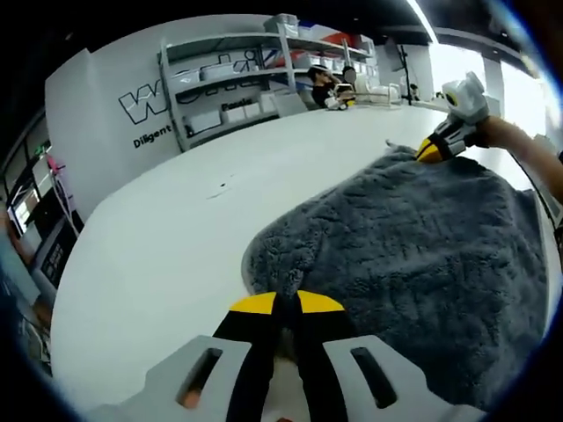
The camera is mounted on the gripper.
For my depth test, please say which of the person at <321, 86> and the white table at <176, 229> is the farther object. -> The person is further away.
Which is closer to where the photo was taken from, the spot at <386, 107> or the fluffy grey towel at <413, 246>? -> That would be the fluffy grey towel at <413, 246>.
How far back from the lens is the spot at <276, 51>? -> Roughly 222.7 centimeters from the viewpoint.
